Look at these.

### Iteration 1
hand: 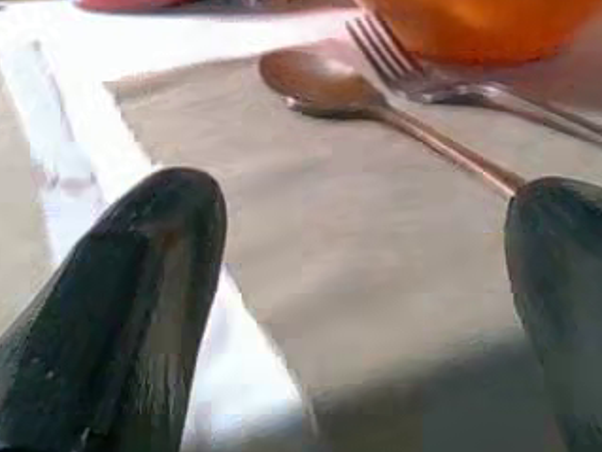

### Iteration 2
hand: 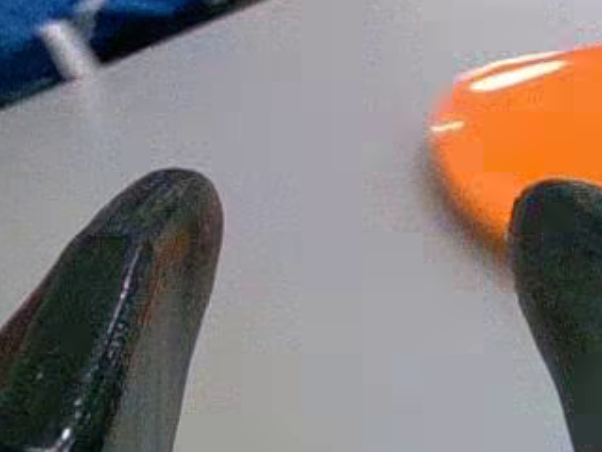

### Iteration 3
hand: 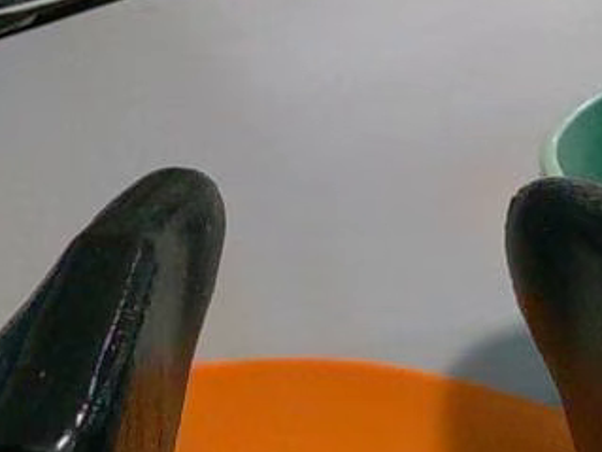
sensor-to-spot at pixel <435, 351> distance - 235 millimetres
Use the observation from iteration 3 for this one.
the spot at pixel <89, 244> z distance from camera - 77 millimetres
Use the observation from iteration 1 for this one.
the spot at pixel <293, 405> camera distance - 167 millimetres
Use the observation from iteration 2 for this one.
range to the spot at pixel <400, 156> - 406 millimetres
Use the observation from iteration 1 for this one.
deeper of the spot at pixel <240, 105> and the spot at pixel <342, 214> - The spot at pixel <240, 105>
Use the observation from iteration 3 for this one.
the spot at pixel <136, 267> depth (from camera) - 74 millimetres
